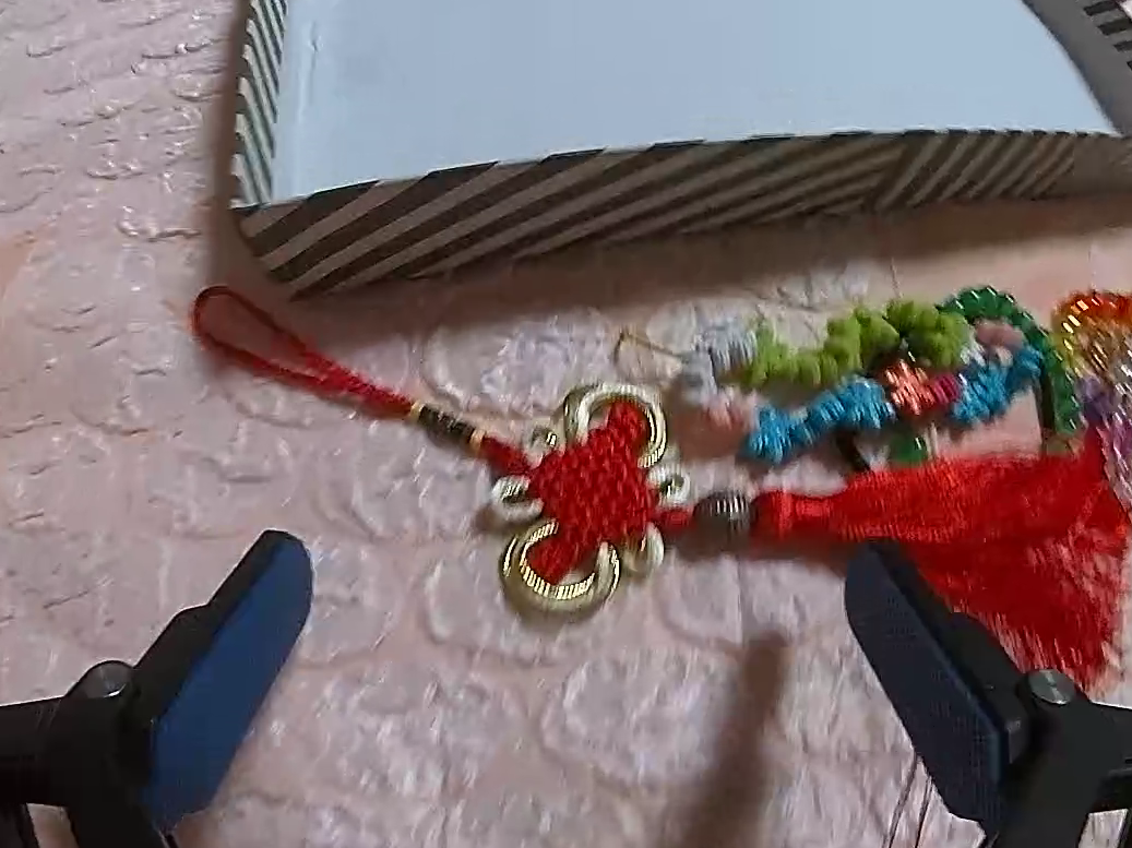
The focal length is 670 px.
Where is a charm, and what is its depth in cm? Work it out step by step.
Position in the image: (594, 491)
Edge pixels: (553, 421), (616, 586)
Size in the image = sqrt((616 - 553)^2 + (586 - 421)^2) = 177 px
Actual size ≈ 3.6 cm
Distance from the camera = focal length * actual size / size in the image = 670 * 3.6 / 177 = 13.6 cm
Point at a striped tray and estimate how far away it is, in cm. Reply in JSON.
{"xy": [430, 112], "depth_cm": 16.9}
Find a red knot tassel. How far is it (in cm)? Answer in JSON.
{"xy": [1019, 540], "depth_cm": 13.0}
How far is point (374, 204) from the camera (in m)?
0.121
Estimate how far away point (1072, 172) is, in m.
0.164
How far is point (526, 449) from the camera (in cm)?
13.8
